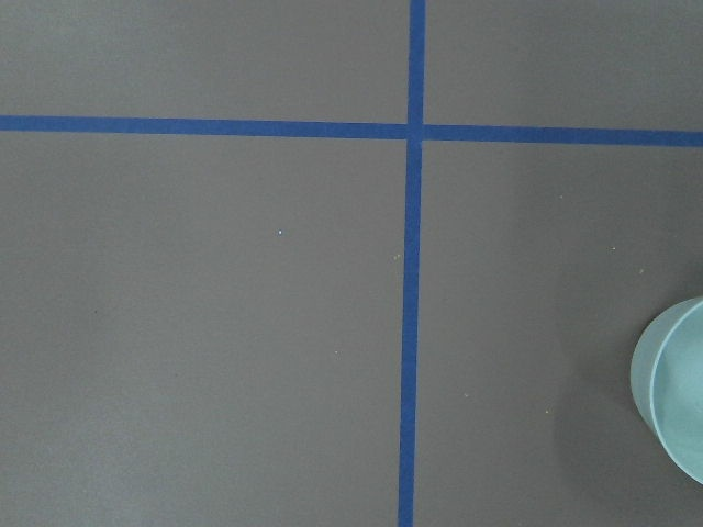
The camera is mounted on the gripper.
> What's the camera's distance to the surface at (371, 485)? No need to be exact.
Approximately 34 centimetres.
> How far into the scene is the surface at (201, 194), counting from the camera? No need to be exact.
Approximately 34 centimetres.
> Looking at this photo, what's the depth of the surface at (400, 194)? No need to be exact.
Approximately 33 centimetres.
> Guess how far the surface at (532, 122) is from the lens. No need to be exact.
Approximately 33 centimetres.
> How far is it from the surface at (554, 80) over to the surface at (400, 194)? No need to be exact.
Approximately 12 centimetres.
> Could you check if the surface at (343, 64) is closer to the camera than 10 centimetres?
No.
